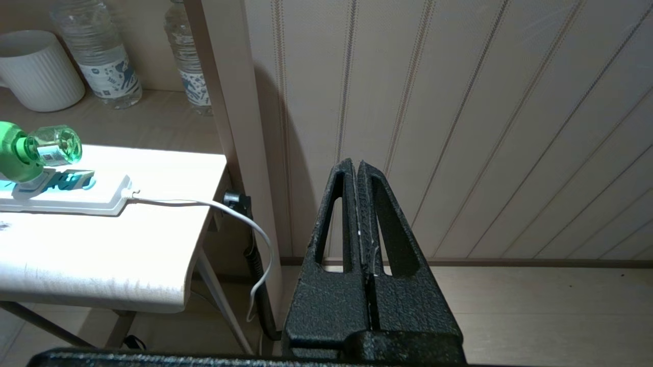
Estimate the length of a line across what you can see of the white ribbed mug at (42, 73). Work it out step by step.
Physical span ≈ 12.5 cm
Edge pixels: (42, 30), (42, 111)
Span in pixels = 111 - 30 = 81 px
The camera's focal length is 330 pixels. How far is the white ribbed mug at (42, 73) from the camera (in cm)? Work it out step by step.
Depth = focal length · physical span / span in pixels = 330 · 12.5 / 81 = 50.9 cm
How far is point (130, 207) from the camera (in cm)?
41.5
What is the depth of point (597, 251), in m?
1.23
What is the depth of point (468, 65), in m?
0.60
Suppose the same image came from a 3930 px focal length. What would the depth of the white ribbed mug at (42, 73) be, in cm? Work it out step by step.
Depth = focal length · physical span / span in pixels = 3930 · 12.5 / 81 = 606.5 cm
